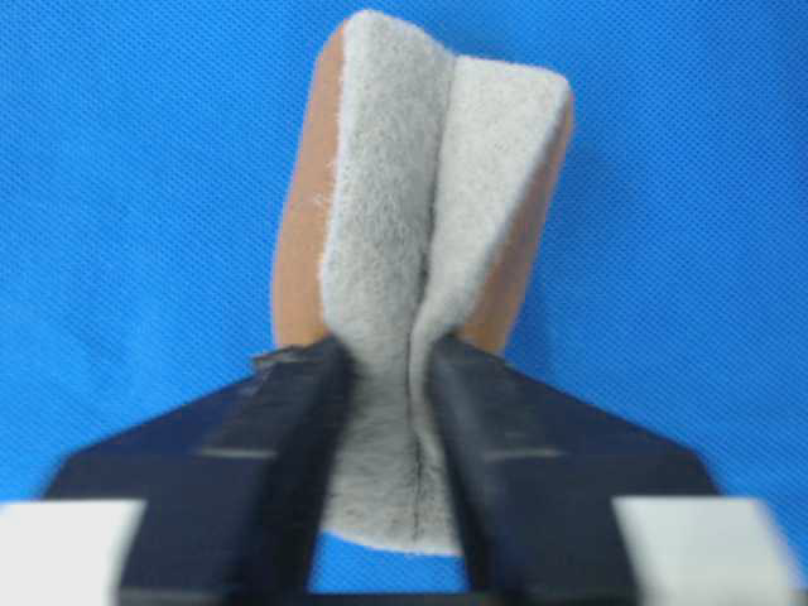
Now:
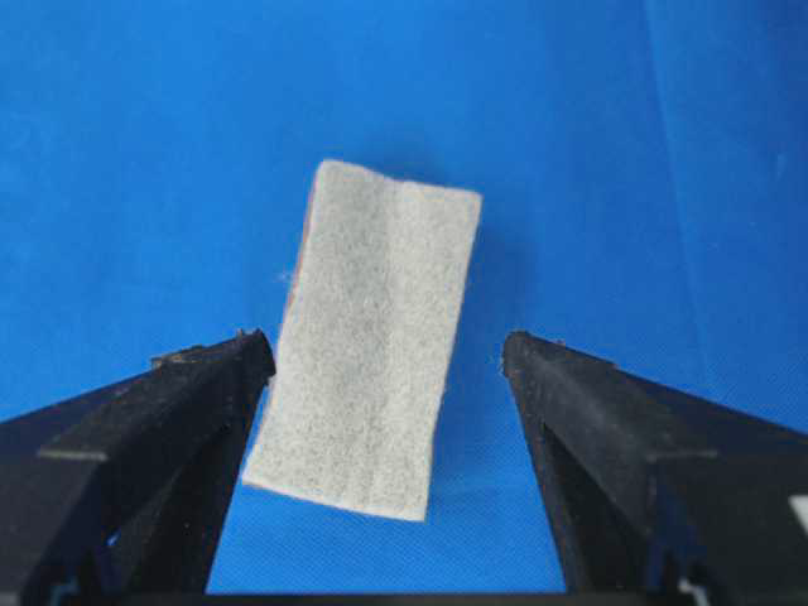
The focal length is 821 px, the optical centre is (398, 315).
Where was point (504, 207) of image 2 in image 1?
[604, 97]
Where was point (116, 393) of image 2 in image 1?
on the gripper
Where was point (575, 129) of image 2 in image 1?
out of view
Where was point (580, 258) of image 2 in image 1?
[711, 174]
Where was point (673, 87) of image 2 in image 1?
out of view
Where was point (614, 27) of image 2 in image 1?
out of view
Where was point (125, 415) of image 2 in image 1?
on the gripper
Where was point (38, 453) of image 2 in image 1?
on the gripper
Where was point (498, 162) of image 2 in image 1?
[596, 29]
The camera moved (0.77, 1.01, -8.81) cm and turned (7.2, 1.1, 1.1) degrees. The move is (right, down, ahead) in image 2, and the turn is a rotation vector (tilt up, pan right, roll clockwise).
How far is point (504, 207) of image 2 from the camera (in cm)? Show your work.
Match in image 1: (604, 97)
Lens distortion: small
Without the rotation = (604, 97) rotated by (-7.2, -1.1, -1.1) degrees = (579, 202)
Disparity in x = 579 - 504 = 75 px
Pixels from centre = 579 - 398 = 181 px
Depth = (focal length · move right - pixels from centre · move ahead) / disparity = (821 · 0.77 - 181 · (-8.81)) / 75 = (632.17 - (-1594.61)) / 75 = 2226.78 / 75 = 29.7 cm
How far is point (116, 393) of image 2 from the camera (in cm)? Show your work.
Match in image 1: it moves with the camera, so can't triangulate
Depth by eye ≈ 10.5 cm
